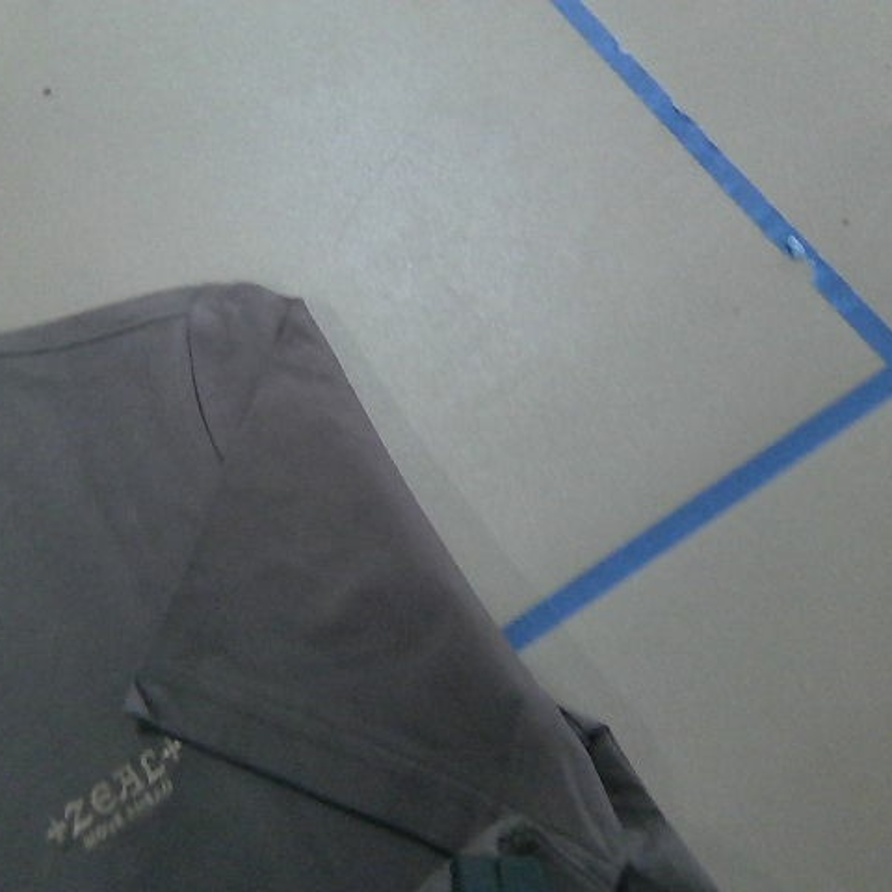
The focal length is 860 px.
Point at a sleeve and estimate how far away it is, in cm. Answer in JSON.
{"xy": [327, 655], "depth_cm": 29.9}
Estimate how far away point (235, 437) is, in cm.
32.8
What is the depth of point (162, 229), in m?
0.369
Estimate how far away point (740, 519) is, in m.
0.298
